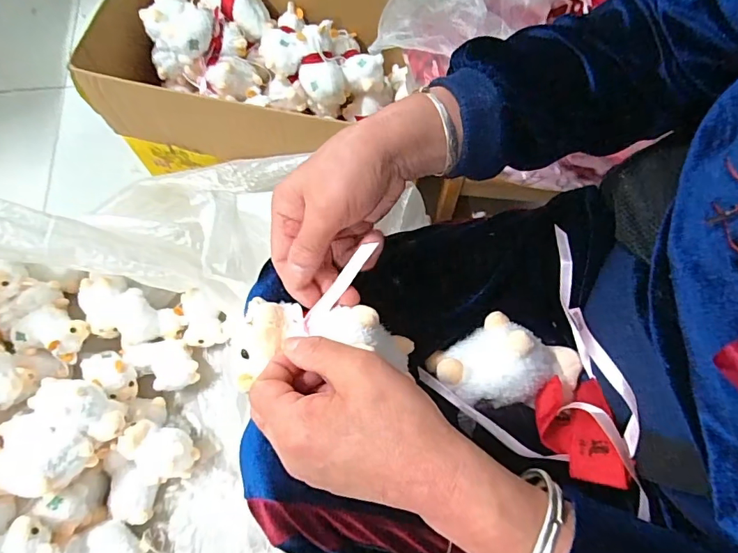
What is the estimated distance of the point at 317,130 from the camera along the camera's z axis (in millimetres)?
653

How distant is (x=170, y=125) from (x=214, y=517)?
1.982ft

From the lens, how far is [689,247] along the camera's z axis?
27.1 centimetres

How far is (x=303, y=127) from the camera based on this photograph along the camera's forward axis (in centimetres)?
65.9

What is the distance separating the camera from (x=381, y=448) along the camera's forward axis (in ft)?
0.768

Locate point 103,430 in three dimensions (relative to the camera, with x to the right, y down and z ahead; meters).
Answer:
(-0.366, 0.212, 0.647)

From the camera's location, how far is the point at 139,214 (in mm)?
754

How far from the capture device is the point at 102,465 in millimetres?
697

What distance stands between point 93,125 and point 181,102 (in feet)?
1.554

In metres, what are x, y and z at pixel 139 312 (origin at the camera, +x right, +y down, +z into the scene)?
(-0.376, 0.059, 0.765)

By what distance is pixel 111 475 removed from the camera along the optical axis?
68.7 cm

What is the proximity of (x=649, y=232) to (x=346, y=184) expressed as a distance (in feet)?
0.778

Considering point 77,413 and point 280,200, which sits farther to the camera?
point 77,413

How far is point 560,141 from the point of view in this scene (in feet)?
1.149

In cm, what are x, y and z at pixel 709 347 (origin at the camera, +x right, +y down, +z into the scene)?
(19.5, 4.0, 26.0)

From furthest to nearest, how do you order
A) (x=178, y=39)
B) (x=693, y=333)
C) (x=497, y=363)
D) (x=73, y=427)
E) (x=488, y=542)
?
(x=178, y=39)
(x=73, y=427)
(x=497, y=363)
(x=693, y=333)
(x=488, y=542)

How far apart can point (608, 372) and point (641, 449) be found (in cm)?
5.6

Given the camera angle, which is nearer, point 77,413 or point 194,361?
point 77,413

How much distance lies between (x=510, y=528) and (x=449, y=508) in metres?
0.030

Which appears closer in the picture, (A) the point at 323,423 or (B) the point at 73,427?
(A) the point at 323,423

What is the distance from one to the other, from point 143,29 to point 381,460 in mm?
805

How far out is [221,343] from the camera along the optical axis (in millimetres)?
793

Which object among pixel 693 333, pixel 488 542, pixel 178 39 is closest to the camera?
pixel 488 542
